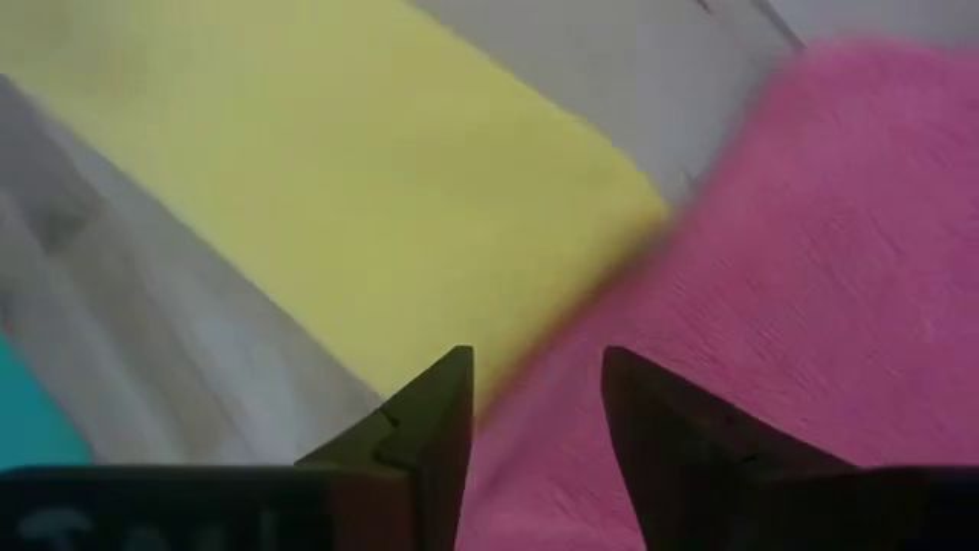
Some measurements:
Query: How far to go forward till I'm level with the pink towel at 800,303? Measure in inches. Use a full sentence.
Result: Only counting the approach direction, the pink towel at 800,303 is forward of the fingertip plane by 0.9 inches.
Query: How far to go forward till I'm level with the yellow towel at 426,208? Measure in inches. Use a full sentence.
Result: Only counting the approach direction, the yellow towel at 426,208 is forward of the fingertip plane by 2.7 inches.
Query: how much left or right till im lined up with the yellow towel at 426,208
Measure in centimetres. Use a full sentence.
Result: The side-to-side move that centers the gripper on the yellow towel at 426,208 is 3.2 centimetres left.
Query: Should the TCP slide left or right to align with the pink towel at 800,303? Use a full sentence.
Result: With the gripper as reference, the pink towel at 800,303 sits to the right.
